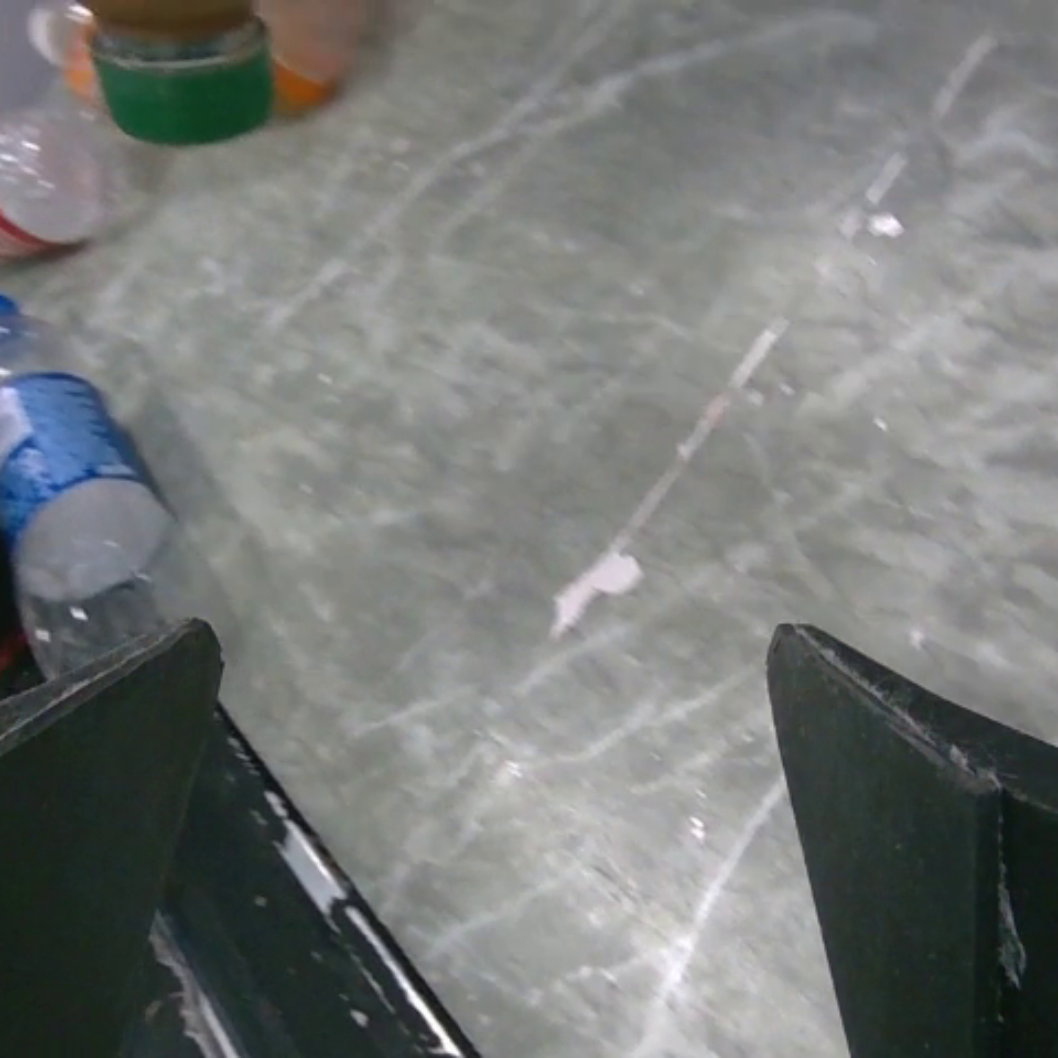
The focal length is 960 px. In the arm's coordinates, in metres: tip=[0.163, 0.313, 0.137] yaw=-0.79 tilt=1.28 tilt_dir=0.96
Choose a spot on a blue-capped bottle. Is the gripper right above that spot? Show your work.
Blue-capped bottle: pixel (82, 516)
Going straight down, the gripper lands at: (761, 742)
Gap right in the image ~ -0.236 m
Gap up in the image ~ 0.094 m
Image right, in the arm's axes = (cos(yaw), sin(yaw)) = (cos(-0.79), sin(-0.79)) = (0.704, -0.710)
Image up, in the arm's axes = (-sin(yaw), cos(yaw)) = (0.710, 0.704)
Move = gap right * image right + gap up * image up = -0.236 * (0.704, -0.710) + 0.094 * (0.710, 0.704) = (-0.099, 0.234) m
New position = tip + move = (0.163, 0.313) + (-0.099, 0.234) = (0.064, 0.547) m
Length of the move = sqrt((-0.099)**2 + 0.234**2) = 0.254 m
Lined up (within 0.02 m)? 0.254 >= 0.02, so no
